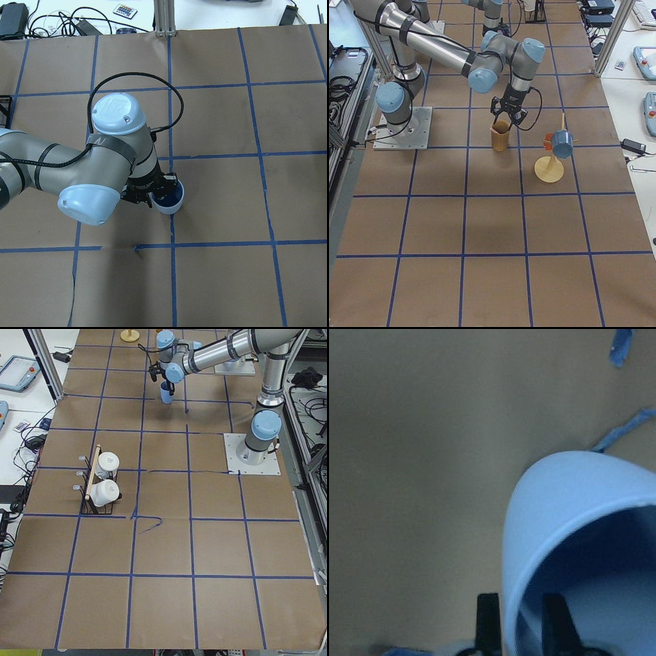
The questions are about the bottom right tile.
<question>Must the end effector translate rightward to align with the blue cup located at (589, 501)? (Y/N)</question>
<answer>Y</answer>
